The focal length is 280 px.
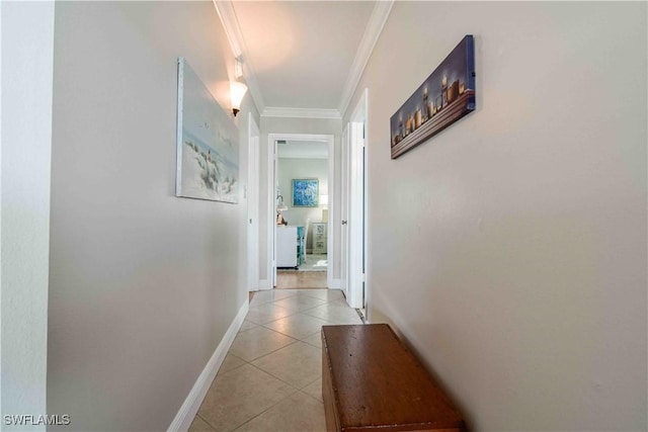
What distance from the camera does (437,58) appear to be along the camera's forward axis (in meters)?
1.12

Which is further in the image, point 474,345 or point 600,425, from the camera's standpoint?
point 474,345

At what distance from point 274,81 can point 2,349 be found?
301 centimetres

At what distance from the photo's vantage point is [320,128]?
3900 mm

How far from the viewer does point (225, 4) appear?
6.06 ft

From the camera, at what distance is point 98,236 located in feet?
2.56

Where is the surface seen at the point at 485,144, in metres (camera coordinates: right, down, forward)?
(0.47, -0.21, 0.83)

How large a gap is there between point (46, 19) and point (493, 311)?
1.22 m

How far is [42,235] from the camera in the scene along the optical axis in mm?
533

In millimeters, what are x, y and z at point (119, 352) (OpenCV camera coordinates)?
(-634, 425, 878)

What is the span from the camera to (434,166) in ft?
3.77

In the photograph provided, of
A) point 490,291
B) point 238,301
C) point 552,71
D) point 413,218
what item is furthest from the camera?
point 238,301

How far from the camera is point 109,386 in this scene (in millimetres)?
831

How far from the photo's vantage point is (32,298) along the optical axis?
1.68 feet

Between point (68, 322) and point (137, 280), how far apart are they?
28 centimetres

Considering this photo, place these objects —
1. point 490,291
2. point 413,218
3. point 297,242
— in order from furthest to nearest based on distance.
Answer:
point 297,242 → point 413,218 → point 490,291

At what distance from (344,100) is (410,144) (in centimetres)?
227

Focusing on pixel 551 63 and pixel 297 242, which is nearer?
pixel 551 63

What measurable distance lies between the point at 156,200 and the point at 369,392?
41.3 inches

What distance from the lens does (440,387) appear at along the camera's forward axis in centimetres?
106

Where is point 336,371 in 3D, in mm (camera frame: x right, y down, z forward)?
(49, 605, 1097)

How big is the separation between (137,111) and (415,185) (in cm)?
117

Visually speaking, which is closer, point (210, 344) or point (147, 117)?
point (147, 117)
